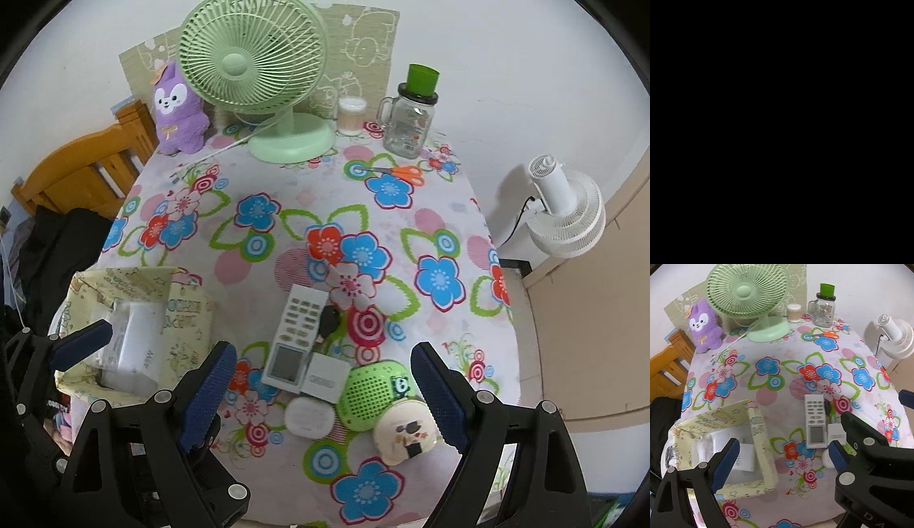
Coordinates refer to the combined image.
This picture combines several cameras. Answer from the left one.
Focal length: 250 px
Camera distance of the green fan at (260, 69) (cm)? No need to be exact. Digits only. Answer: 22
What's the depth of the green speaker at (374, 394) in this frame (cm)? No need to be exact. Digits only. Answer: 26
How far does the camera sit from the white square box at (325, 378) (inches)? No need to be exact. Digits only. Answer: 10
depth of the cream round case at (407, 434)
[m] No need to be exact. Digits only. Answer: 0.23
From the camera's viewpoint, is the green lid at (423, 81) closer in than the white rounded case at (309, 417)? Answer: No
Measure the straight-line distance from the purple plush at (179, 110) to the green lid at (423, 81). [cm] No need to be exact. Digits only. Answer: 45
